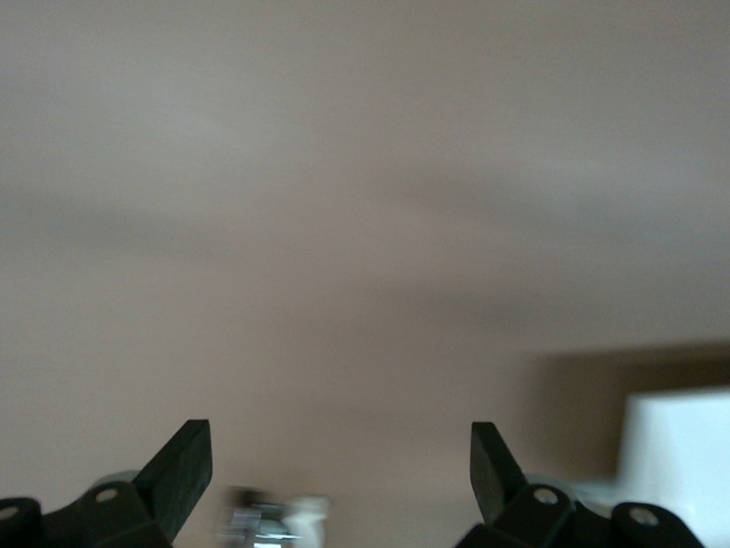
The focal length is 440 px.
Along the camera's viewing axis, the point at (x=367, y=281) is 41.5 cm out.
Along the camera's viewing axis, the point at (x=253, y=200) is 39.1 cm out.
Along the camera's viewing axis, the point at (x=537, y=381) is 45.0 cm out.
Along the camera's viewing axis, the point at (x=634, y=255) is 41.8 cm out.
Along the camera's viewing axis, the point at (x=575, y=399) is 45.8 cm out.
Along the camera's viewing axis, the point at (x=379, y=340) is 43.2 cm out.
